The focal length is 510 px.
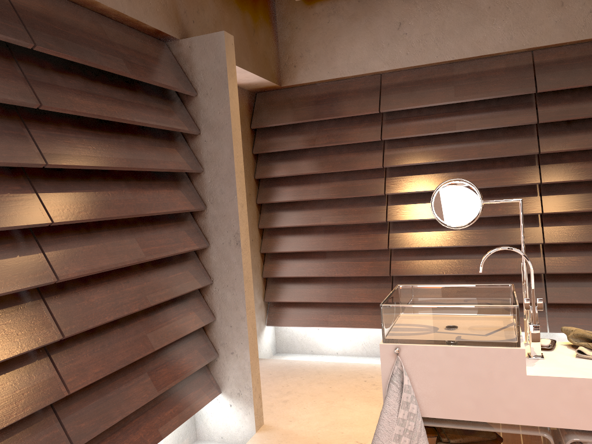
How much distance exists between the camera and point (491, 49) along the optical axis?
3.32 metres

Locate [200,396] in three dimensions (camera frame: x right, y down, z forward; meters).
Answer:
(-0.46, 0.85, 2.48)

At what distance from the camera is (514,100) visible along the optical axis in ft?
10.8

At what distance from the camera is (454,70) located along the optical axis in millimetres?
3455

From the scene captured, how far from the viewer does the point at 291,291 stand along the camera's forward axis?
3.89 metres

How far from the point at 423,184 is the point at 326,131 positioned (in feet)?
2.61

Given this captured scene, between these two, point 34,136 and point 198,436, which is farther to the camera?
point 198,436

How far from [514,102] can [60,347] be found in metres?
2.95

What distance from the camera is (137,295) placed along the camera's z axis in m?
2.09

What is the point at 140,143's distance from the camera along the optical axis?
221 cm

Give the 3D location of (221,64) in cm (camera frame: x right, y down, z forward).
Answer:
(-37, -77, 250)

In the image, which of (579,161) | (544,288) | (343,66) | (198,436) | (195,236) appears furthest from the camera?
(343,66)

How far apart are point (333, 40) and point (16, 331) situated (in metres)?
2.90

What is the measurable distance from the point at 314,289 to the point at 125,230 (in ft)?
6.48

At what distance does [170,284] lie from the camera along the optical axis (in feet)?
7.57

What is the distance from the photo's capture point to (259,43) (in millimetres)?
3505

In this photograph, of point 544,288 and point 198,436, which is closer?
point 198,436

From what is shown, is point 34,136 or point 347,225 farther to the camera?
point 347,225

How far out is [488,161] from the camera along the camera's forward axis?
339 cm

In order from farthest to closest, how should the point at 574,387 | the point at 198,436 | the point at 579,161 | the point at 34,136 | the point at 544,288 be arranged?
the point at 544,288 → the point at 579,161 → the point at 198,436 → the point at 34,136 → the point at 574,387

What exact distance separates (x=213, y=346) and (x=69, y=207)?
1154 millimetres

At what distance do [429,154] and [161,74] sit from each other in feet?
6.23

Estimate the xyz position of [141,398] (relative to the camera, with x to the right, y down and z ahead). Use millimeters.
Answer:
(-620, 706, 2055)
